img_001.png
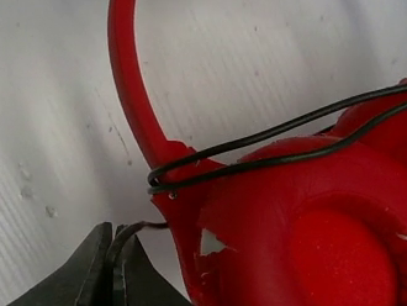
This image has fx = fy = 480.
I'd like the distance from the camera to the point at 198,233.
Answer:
16.5 centimeters
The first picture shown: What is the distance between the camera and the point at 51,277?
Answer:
9.4 centimeters
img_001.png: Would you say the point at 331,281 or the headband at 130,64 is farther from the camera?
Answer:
the headband at 130,64
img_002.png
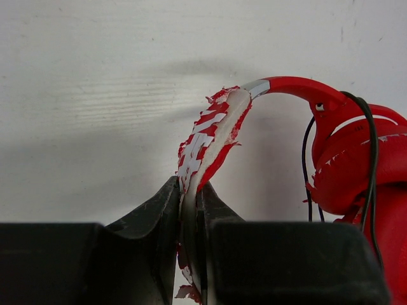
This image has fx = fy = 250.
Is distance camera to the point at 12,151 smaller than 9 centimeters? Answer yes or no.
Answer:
no
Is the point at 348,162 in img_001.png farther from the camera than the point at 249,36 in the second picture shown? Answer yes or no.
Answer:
no
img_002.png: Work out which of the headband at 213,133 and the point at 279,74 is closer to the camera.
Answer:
the headband at 213,133
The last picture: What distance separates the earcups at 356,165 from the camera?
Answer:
15.2 centimeters
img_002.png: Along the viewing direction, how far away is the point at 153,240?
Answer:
6.6 centimeters
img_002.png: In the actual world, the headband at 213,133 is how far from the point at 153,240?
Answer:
5.9 centimeters
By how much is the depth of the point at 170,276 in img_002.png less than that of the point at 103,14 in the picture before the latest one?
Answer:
14.6 centimeters
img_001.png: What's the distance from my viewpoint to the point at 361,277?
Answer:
15.6 centimeters
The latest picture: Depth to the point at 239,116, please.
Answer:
12.0 centimeters
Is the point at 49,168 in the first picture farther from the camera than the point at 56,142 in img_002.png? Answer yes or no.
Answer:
yes
